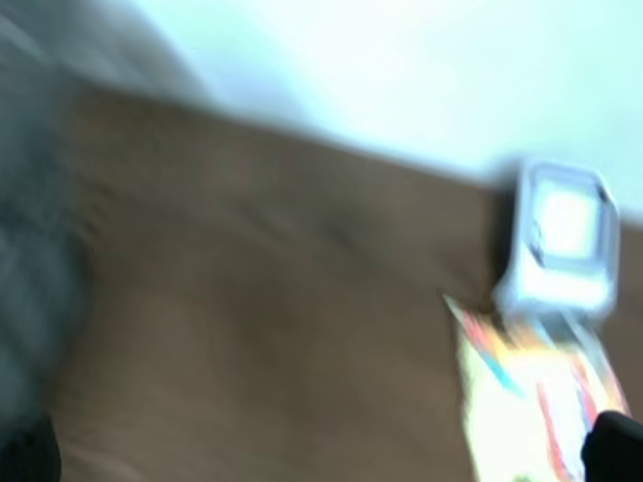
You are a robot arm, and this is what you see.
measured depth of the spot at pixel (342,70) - 49.9 centimeters
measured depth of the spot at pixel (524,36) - 44.0 centimeters
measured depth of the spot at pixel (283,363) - 45.2 centimeters
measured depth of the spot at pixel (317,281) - 49.3 centimeters
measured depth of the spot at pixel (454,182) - 57.9 centimeters
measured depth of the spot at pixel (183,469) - 39.9 centimeters
